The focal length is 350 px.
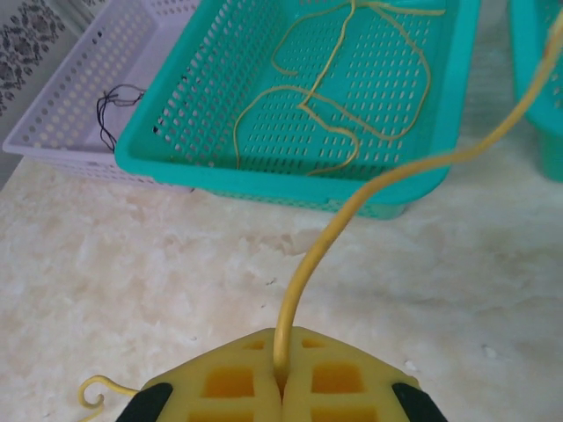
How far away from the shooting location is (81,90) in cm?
49.1

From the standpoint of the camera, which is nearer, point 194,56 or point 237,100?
point 194,56

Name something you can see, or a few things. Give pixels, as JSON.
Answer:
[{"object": "yellow cable", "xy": [288, 308]}]

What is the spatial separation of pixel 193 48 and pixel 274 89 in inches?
3.65

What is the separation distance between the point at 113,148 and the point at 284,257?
302 millimetres

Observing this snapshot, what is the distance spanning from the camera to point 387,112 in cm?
33.6

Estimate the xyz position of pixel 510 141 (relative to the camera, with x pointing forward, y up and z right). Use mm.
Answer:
(284, 60, 190)

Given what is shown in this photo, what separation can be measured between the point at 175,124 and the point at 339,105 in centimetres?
16.5

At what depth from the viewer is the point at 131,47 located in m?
0.552

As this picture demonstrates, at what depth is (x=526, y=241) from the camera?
0.246m

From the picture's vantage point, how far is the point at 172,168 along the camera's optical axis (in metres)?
0.254

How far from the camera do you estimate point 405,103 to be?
0.333m

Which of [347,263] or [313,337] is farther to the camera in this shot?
[347,263]

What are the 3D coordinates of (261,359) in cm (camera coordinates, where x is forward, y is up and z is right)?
(7.3, -3.1, -0.4)

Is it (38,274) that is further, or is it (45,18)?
(45,18)

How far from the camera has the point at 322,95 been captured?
37.6 cm

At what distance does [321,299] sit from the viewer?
0.917ft

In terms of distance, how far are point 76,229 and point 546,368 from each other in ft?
1.561
